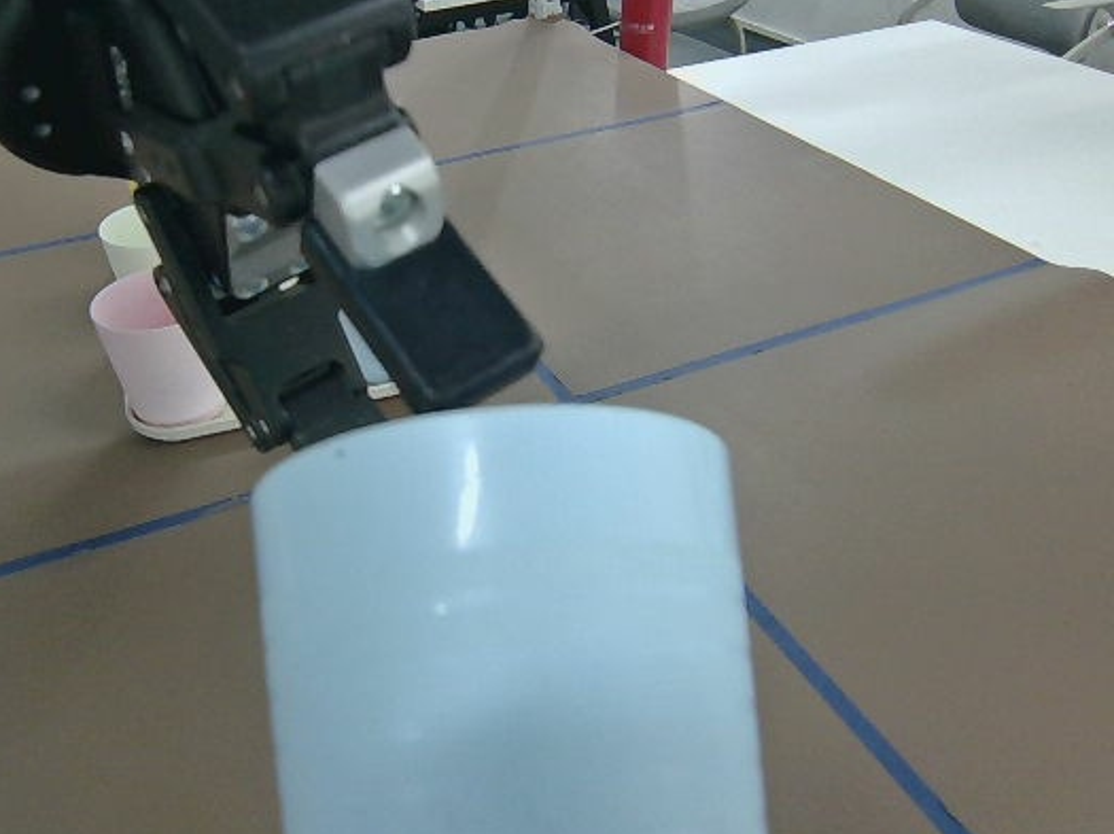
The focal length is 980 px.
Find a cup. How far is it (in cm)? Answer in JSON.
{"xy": [503, 597], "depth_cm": 13.1}
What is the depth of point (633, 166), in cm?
92.3
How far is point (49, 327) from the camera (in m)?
0.740
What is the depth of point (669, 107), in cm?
104.8
